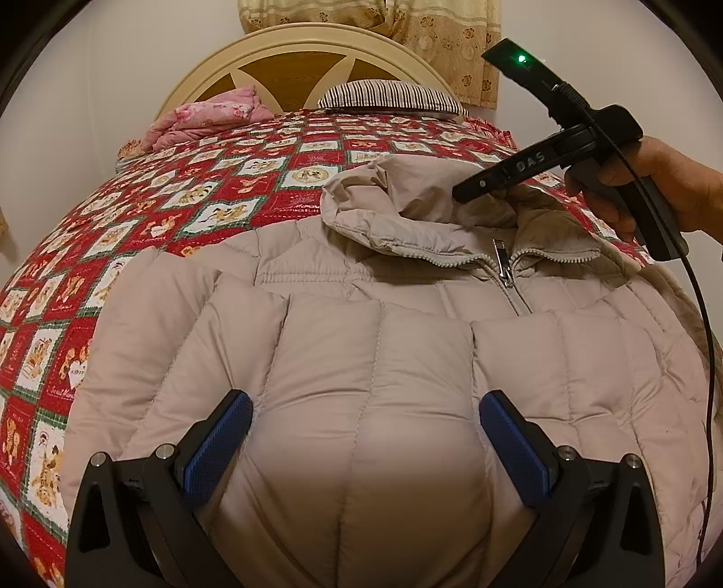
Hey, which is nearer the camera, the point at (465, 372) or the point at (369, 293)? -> The point at (465, 372)
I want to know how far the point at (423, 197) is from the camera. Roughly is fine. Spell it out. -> Twenty-two centimetres
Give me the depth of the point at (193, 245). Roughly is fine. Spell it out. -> Twenty-two centimetres
